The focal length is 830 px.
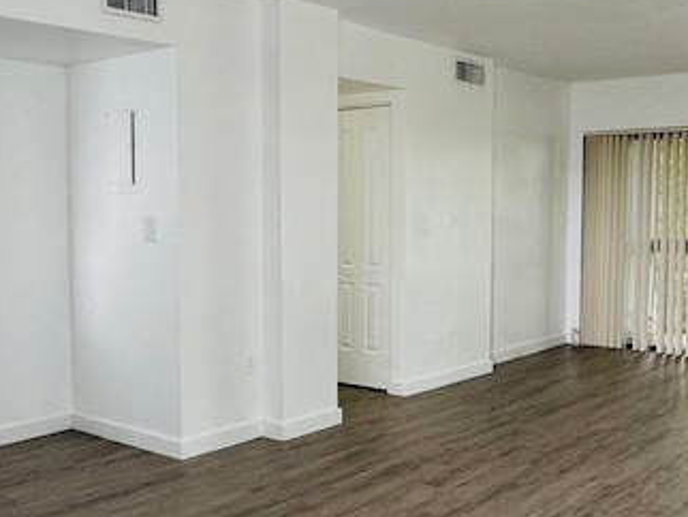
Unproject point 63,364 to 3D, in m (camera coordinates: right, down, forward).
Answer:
(-1.85, 0.70, 5.46)

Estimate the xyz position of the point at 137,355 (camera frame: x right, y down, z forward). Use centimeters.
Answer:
(-125, 59, 503)

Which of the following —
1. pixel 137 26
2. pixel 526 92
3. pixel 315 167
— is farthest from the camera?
pixel 526 92

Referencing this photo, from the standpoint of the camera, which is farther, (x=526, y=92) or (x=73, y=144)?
(x=526, y=92)

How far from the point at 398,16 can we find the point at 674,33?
83.7 inches

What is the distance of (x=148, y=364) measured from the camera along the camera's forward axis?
196 inches

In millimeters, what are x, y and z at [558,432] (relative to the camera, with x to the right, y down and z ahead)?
(1396, 1134, 5431)

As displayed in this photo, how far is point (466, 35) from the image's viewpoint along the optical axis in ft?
20.3

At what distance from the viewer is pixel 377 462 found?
4781 mm

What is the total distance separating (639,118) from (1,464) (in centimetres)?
650

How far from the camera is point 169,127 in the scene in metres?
4.74

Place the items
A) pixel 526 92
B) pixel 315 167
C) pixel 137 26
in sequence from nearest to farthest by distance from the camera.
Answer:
pixel 137 26
pixel 315 167
pixel 526 92

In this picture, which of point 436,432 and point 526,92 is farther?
point 526,92

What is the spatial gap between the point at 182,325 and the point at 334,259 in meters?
1.21

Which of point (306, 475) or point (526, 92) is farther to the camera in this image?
point (526, 92)

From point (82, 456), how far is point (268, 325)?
135cm

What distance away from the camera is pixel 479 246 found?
23.7ft

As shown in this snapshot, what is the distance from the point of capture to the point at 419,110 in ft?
21.1

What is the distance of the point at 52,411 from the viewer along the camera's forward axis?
542 cm

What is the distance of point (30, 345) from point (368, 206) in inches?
106

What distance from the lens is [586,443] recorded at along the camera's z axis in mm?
5193

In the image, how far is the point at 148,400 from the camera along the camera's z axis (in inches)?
197

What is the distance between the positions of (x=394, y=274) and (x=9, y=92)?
9.81 ft
